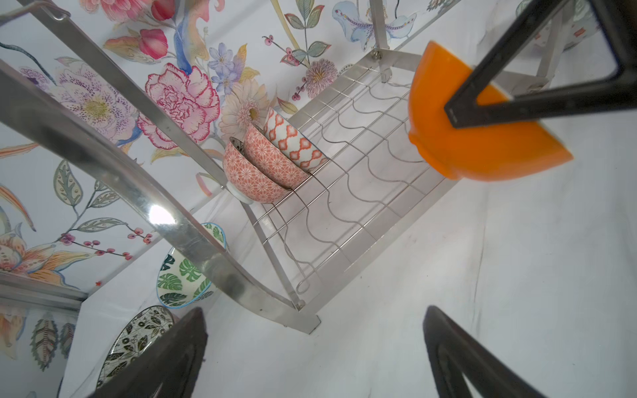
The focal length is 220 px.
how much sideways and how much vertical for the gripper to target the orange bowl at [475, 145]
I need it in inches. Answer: right: 3.4 / up: 2.2
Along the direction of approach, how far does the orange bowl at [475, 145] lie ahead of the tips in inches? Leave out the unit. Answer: 2.3
